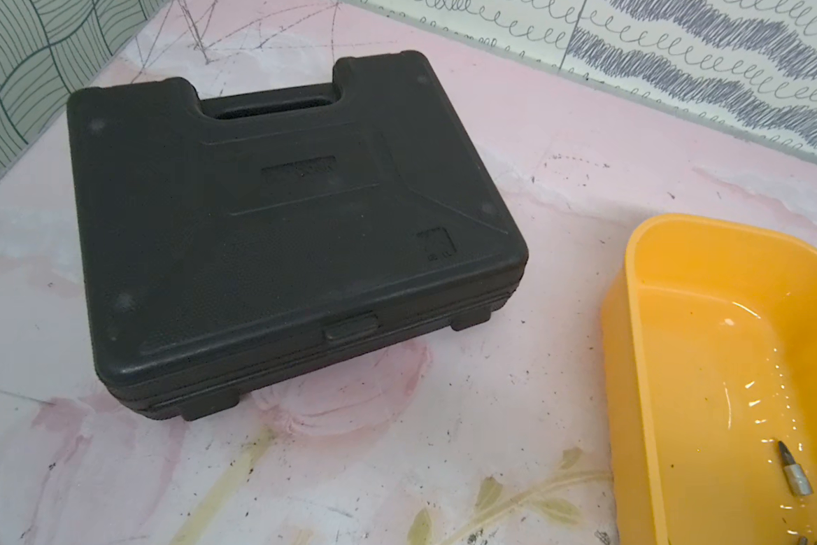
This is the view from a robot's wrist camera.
Query: In this image, is the black tool case narrower than 0.1 m?
Result: No
